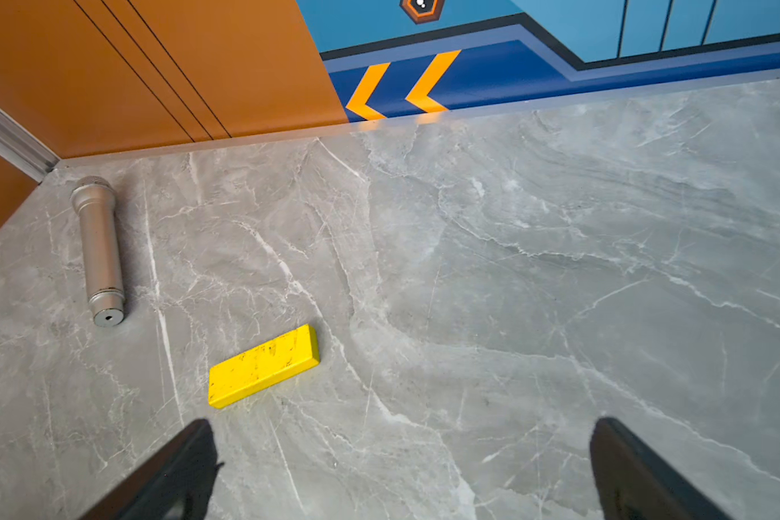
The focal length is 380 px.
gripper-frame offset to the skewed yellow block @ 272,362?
Left 4.2 inches, then down 5.6 inches, then forward 6.4 inches
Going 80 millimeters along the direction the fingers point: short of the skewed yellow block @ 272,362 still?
Yes
